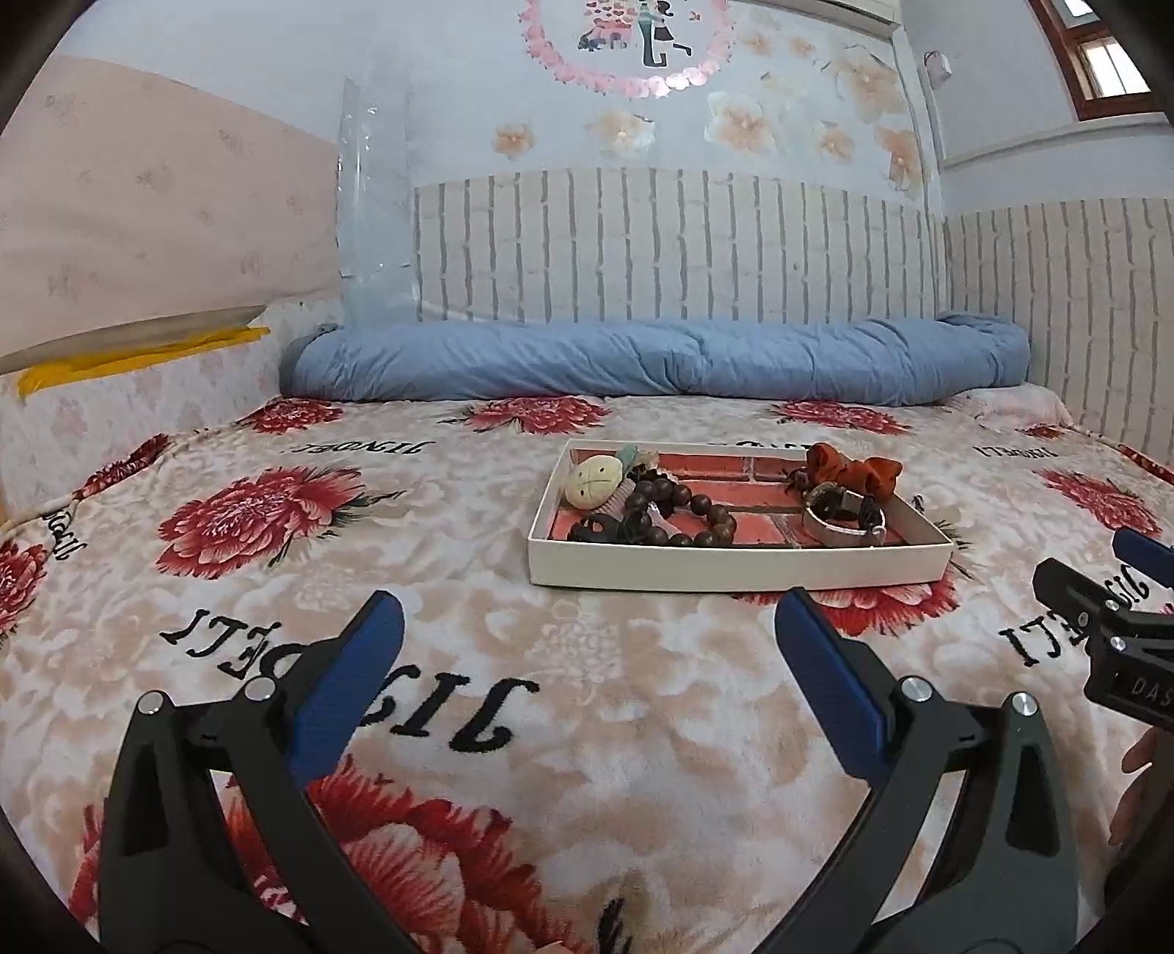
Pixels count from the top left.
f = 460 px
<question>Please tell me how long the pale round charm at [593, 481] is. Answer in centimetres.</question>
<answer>5.6 centimetres</answer>
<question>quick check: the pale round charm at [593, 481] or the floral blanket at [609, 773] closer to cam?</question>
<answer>the floral blanket</answer>
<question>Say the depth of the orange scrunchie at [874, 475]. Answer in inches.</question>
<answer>13.8 inches</answer>
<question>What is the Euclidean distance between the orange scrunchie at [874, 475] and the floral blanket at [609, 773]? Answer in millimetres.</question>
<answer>337 millimetres</answer>
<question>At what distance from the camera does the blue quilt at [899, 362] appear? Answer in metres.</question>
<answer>0.849 metres</answer>
